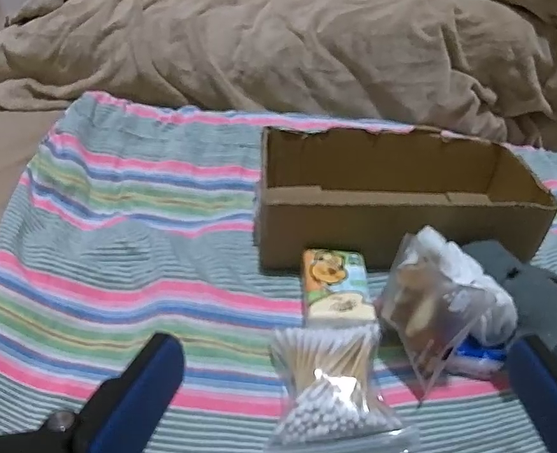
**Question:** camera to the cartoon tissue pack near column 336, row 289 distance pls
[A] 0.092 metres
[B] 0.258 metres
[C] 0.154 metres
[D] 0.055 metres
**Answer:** [B]

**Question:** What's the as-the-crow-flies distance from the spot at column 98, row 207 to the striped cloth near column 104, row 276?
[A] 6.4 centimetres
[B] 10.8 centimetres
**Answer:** [B]

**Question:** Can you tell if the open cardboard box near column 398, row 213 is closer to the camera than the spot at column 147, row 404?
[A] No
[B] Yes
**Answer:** [A]

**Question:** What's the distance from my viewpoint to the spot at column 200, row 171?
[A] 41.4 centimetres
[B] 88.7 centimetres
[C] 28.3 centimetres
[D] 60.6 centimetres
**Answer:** [A]

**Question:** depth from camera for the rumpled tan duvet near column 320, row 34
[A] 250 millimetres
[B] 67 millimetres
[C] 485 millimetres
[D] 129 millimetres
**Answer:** [C]

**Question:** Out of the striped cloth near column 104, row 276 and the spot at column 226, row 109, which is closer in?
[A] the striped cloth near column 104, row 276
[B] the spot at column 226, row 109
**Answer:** [A]

